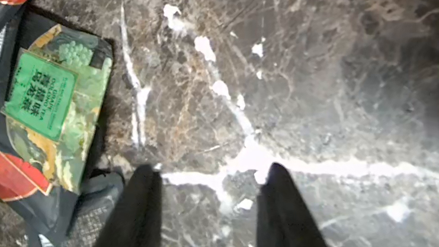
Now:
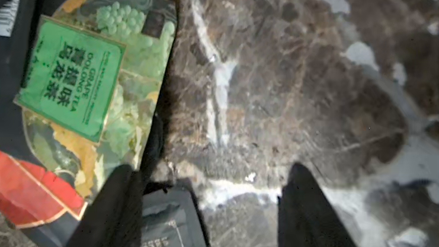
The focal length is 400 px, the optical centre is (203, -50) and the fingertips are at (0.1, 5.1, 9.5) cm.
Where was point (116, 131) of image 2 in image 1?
[70, 134]
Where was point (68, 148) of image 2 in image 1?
[38, 145]
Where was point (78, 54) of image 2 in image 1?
[45, 78]
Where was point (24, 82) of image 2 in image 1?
[8, 97]
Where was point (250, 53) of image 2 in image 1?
[158, 83]
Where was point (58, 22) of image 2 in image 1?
[32, 54]
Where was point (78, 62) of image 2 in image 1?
[45, 84]
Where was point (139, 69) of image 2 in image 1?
[87, 91]
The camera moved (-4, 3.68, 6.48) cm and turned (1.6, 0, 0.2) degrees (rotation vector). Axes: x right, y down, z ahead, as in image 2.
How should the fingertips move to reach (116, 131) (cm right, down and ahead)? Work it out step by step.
In image 1: (70, 134)
Lens distortion: small
With the camera's turn undone = (70, 134) rotated by (-1.6, 0, -0.2) degrees = (69, 148)
Parallax in x = 69 - 116 = -47 px
Pixels from centre = 69 - 203 = -134 px
Depth = (focal length · move right - pixels from centre · move ahead) / parallax = (400 · (-4) - (-134) · 6.48) / (-47) = (-1600 - (-868.32)) / (-47) = -731.68 / (-47) = 15.6 cm
Right of the camera ≈ -3.4 cm
Down from the camera ≈ 6.6 cm
From the fingertips = (right, down, depth) - fingertips = (-3.4, 6.6, 15.6) - (0.1, 5.1, 9.5) = (-3.5, 1.5, 6.1) cm
Between the fingers? no
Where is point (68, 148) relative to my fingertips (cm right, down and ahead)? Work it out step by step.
In image 1: (38, 145)
Lens distortion: small
With the camera's turn undone = (38, 145) rotated by (-1.6, 0, -0.2) degrees = (36, 160)
Parallax in x = 36 - 68 = -32 px
Pixels from centre = 36 - 203 = -167 px
Depth = (focal length · move right - pixels from centre · move ahead) / parallax = (400 · (-4) - (-167) · 6.48) / (-32) = (-1600 - (-1082.16)) / (-32) = -517.84 / (-32) = 16.2 cm
Right of the camera ≈ -5.5 cm
Down from the camera ≈ 7.5 cm
From the fingertips = (right, down, depth) - fingertips = (-5.5, 7.5, 16.2) - (0.1, 5.1, 9.5) = (-5.6, 2.4, 6.7) cm
Between the fingers? no
